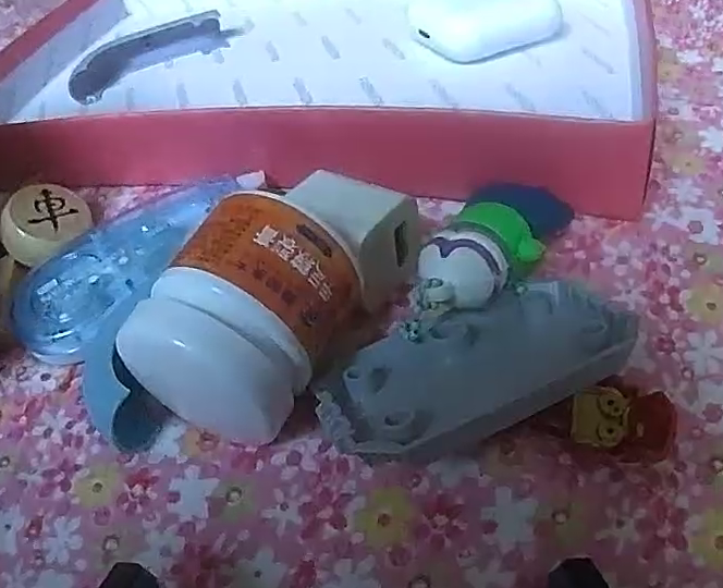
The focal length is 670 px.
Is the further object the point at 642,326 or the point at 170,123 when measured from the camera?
the point at 170,123

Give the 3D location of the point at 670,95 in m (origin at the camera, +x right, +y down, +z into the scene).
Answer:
(0.111, -0.076, 0.220)

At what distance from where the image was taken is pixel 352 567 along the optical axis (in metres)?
0.12

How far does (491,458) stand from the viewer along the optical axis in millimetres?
136

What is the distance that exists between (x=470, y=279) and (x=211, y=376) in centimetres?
6.0

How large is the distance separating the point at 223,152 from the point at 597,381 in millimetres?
129

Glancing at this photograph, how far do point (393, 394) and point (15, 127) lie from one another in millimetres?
172

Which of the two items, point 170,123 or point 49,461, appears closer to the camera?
point 49,461

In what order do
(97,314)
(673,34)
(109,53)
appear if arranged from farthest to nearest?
(109,53)
(673,34)
(97,314)

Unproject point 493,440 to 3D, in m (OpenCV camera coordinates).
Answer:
(0.028, 0.031, 0.138)

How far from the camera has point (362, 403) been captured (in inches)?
5.41

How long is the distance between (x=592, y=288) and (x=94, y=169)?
16.8 cm

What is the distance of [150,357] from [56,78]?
0.25m

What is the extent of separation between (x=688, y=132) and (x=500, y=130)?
8.4 centimetres

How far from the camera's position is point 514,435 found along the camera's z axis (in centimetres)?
13.8

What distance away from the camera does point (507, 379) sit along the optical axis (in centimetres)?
13.3

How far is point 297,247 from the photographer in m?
0.14

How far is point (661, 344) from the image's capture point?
0.483 feet

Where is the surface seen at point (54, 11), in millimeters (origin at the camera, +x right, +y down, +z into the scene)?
(-160, -156, 309)

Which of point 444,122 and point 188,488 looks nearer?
point 188,488

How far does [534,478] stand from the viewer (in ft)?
0.43

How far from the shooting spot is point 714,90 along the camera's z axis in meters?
0.22

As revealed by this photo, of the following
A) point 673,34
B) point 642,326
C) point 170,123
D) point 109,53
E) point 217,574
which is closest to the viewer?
point 217,574
